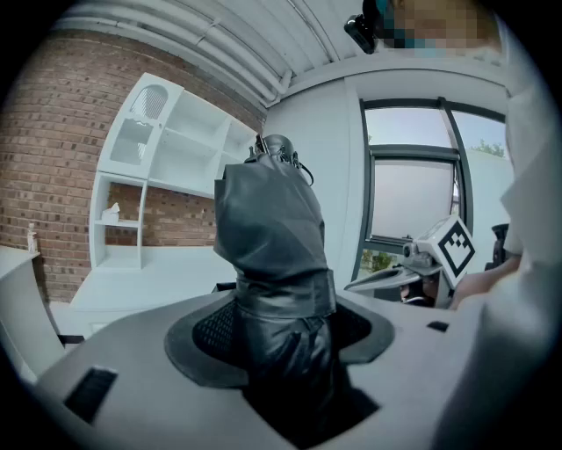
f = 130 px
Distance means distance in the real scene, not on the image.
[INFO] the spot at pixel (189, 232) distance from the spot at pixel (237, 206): 1.242 metres
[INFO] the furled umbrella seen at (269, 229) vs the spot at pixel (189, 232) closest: The furled umbrella seen at (269, 229)
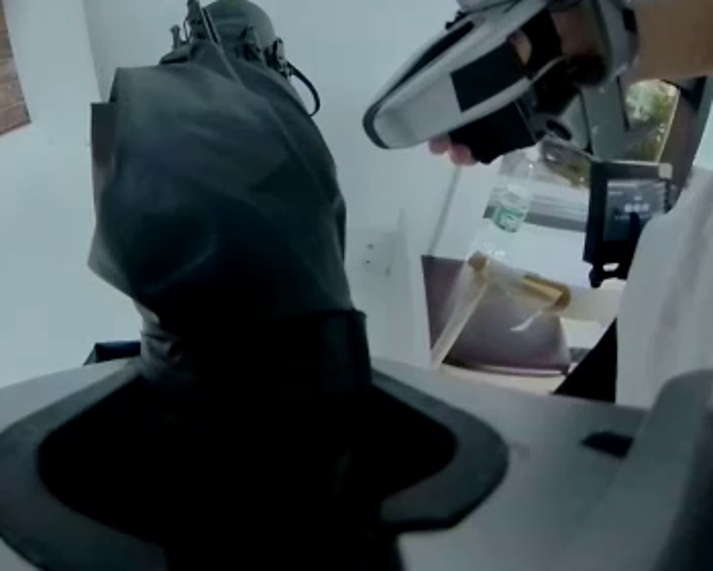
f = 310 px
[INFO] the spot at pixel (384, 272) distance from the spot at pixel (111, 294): 0.388 metres
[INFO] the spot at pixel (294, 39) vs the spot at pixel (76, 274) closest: The spot at pixel (76, 274)
